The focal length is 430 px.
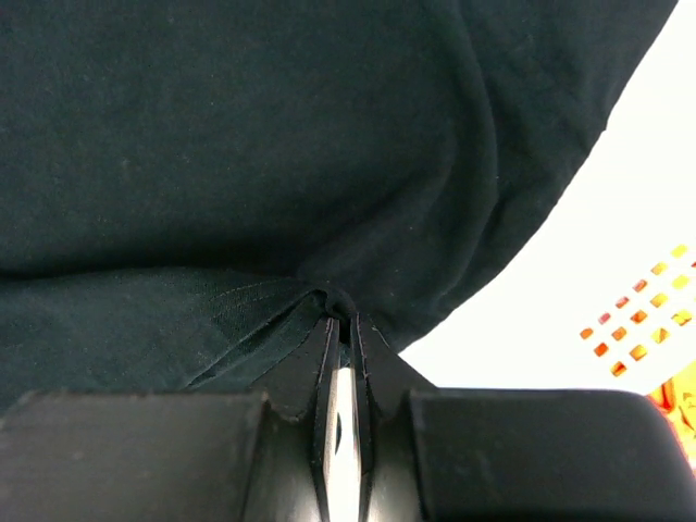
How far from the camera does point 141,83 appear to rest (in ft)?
0.564

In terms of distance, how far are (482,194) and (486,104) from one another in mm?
44

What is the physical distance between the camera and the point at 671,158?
23.0 centimetres

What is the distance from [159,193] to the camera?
7.62 inches

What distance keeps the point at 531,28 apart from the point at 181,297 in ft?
0.655

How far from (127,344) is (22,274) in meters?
0.059

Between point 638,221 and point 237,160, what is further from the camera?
point 638,221

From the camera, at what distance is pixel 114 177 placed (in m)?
0.187

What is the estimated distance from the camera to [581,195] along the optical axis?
0.234m

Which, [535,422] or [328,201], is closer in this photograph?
[535,422]

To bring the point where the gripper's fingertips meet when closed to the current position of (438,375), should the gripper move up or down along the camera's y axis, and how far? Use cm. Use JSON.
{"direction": "down", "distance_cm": 5.9}

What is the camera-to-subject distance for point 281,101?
0.609 feet

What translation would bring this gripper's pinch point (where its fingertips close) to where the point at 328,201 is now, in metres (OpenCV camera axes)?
(-0.008, -0.049, 0.063)

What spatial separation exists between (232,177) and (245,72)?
4.6cm

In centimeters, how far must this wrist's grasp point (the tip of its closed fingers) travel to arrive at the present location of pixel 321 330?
2.8

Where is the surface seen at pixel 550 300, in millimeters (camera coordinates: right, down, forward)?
(133, 27, 274)

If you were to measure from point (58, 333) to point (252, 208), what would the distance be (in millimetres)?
119

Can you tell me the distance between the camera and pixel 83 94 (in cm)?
17.0

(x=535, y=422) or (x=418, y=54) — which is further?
(x=418, y=54)

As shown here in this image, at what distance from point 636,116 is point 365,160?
14.0 centimetres

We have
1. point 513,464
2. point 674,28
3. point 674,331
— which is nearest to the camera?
point 513,464

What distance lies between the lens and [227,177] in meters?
0.196

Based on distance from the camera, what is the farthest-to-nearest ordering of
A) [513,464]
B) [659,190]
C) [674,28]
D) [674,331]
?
[659,190] → [674,28] → [674,331] → [513,464]

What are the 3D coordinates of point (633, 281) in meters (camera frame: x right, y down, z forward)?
(0.132, 0.010, 0.194)

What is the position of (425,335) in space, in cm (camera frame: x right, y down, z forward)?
(5.0, 4.7, 26.2)

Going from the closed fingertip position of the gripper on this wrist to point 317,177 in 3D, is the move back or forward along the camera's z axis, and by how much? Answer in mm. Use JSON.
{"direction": "forward", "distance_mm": 56}

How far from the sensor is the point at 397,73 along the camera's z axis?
0.187 m
